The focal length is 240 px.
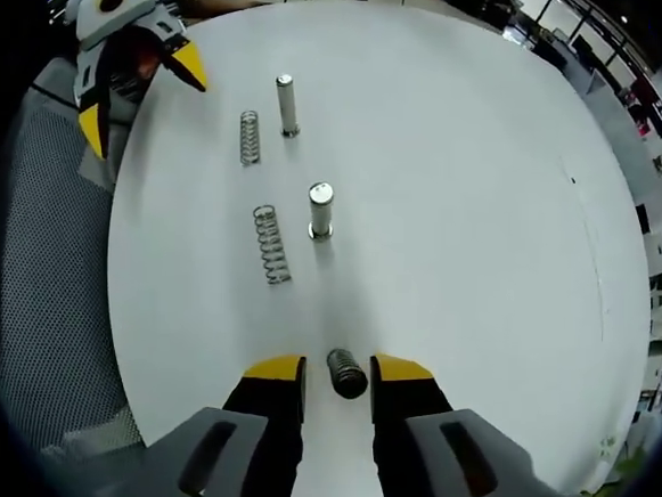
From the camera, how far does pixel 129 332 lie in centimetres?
13.8

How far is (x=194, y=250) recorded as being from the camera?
160mm

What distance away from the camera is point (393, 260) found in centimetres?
16.8

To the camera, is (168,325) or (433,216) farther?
(433,216)

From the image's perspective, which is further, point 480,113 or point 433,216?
point 480,113

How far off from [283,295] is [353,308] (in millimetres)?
48

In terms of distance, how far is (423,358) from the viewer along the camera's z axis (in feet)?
0.49

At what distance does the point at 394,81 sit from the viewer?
8.89 inches

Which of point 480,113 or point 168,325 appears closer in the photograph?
point 168,325

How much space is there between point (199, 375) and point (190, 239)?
0.10 meters

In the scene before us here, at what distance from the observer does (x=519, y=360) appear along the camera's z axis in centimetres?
15.2

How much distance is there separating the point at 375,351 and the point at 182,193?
0.639 ft

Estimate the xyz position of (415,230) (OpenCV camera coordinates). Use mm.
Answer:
(64, -14, 176)

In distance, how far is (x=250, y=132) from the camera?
19.0cm

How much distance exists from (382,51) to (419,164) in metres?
0.20

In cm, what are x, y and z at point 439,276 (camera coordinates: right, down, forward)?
(8.1, 2.1, 16.8)

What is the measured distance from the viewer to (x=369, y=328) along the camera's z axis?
0.15 meters
